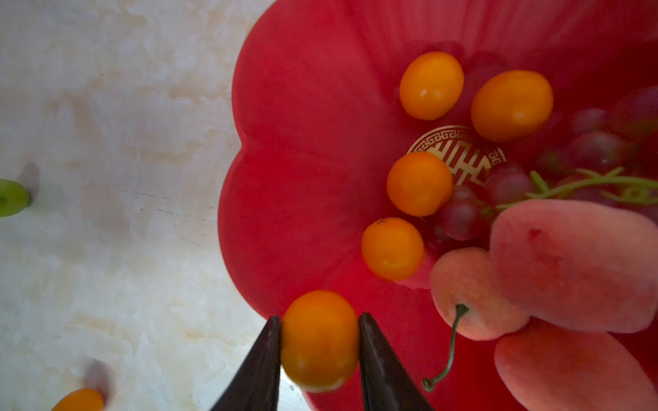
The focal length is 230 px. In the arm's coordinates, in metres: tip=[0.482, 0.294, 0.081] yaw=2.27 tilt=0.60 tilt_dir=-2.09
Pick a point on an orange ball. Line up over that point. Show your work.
Orange ball: pixel (419, 182)
Spot straight below the gripper: (318, 326)
Gap right in the image ≈ 0.046 m
Gap up in the image ≈ 0.058 m
Image right, in the arm's axes = (cos(yaw), sin(yaw)) = (cos(2.27), sin(2.27)) = (-0.644, 0.765)
Image up, in the arm's axes = (-sin(yaw), cos(yaw)) = (-0.765, -0.644)
Move = gap right × image right + gap up × image up = 0.046 × (-0.644, 0.765) + 0.058 × (-0.765, -0.644) = (-0.074, -0.002) m
Goal = tip + move = (0.482, 0.294) + (-0.074, -0.002) = (0.408, 0.292) m
Length of the move = √((-0.074)² + (-0.002)²) = 0.074 m
Lined up to begin with (within 0.02 m)? 0.074 ≥ 0.02, so no
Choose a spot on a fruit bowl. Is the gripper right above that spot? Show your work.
Fruit bowl: pixel (325, 126)
Spot straight below the gripper: (318, 326)
Gap right in the image ≈ -0.005 m, ignoring height (the point only appears right of the landing spot because of the viewpoint)
Gap up in the image ≈ 0.096 m
Image right, in the arm's axes = (cos(yaw), sin(yaw)) = (cos(2.27), sin(2.27)) = (-0.644, 0.765)
Image up, in the arm's axes = (-sin(yaw), cos(yaw)) = (-0.765, -0.644)
Move = gap right × image right + gap up × image up = -0.005 × (-0.644, 0.765) + 0.096 × (-0.765, -0.644) = (-0.070, -0.066) m
Goal = tip + move = (0.482, 0.294) + (-0.070, -0.066) = (0.412, 0.228) m
Length of the move = √((-0.070)² + (-0.066)²) = 0.096 m
Lined up (within 0.02 m)? 0.096 ≥ 0.02, so no
